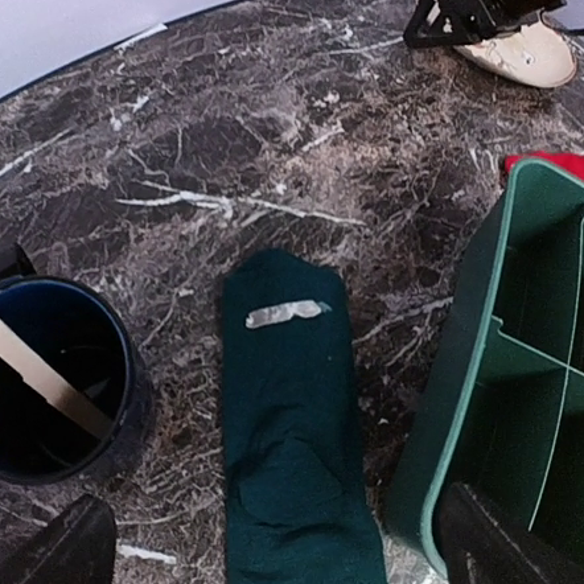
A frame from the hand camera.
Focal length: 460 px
Operator: By how much, and which way, is the green tray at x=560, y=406 off to the side of the gripper? Round it.
Robot: Right by 14 centimetres.
Operator: Along the approach direction, how far must the gripper still advance to reach the green tray? Round it.
Robot: 8 centimetres.
